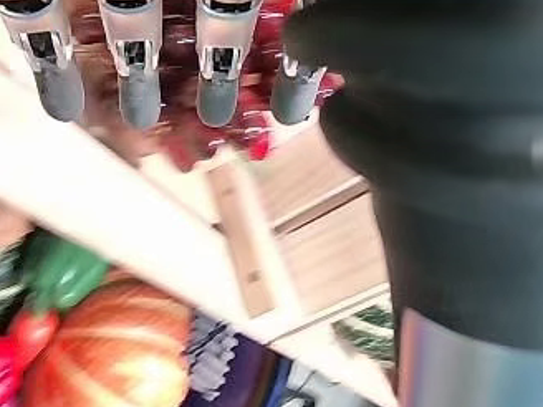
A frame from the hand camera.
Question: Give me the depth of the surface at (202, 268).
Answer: 11.6 in

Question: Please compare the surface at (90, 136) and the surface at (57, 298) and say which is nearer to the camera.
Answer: The surface at (90, 136)

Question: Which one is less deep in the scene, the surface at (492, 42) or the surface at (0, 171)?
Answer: The surface at (492, 42)

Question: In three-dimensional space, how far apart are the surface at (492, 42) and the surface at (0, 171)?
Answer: 7.1 in

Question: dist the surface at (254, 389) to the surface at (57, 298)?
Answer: 8.6 in

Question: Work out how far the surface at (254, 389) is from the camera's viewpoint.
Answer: 20.2 in

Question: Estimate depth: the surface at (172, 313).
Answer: 18.7 in

